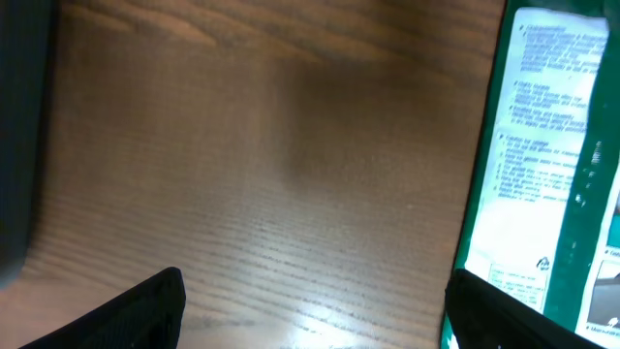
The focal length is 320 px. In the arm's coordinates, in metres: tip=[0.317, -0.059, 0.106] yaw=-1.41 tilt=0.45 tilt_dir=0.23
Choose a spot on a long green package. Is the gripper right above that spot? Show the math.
Long green package: at (539, 246)
Spot straight below the gripper: (316, 225)
Offset right in the picture ≈ 0.135 m
Offset up in the picture ≈ -0.009 m
Picture right, in the arm's axes = (cos(yaw), sin(yaw)) = (cos(-1.41), sin(-1.41)) = (0.160, -0.987)
Picture up, in the arm's axes = (-sin(yaw), cos(yaw)) = (0.987, 0.160)
Move = offset right × picture right + offset up × picture up = 0.135 × (0.160, -0.987) + (-0.009) × (0.987, 0.160) = (0.013, -0.135) m
New position = tip + move = (0.317, -0.059) + (0.013, -0.135) = (0.330, -0.194) m
Length of the move = √(0.013² + (-0.135)²) = 0.136 m
Lined up (within 0.02 m)? 0.136 ≥ 0.02, so no
